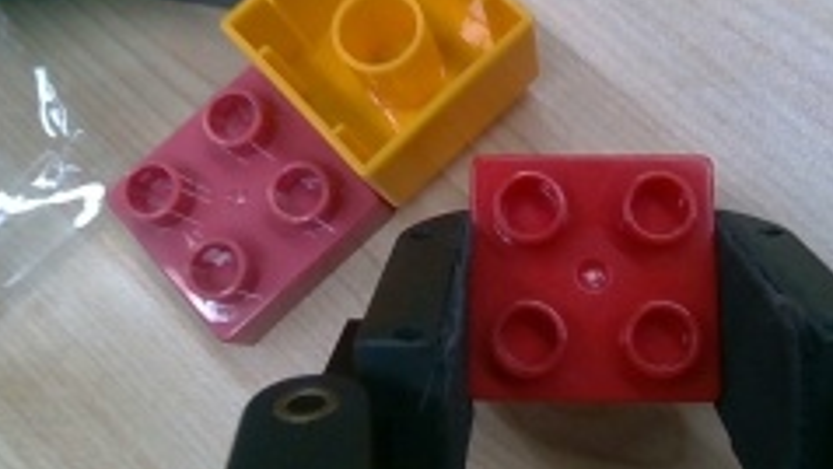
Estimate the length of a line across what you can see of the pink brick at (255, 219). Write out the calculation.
Actual size ≈ 3.1 cm
Edge pixels: (177, 133), (313, 283)
Size in pixels = √((313 - 177)² + (283 - 133)²) = 202 px
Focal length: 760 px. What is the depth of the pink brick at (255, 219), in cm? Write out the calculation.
Distance from the camera = focal length × actual size / size in pixels = 760 × 3.1 / 202 = 11.7 cm
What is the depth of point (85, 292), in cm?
12.3
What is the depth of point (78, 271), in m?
0.124
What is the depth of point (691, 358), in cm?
8.2
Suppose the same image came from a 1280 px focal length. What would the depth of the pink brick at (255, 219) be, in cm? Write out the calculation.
Distance from the camera = focal length × actual size / size in pixels = 1280 × 3.1 / 202 = 19.6 cm
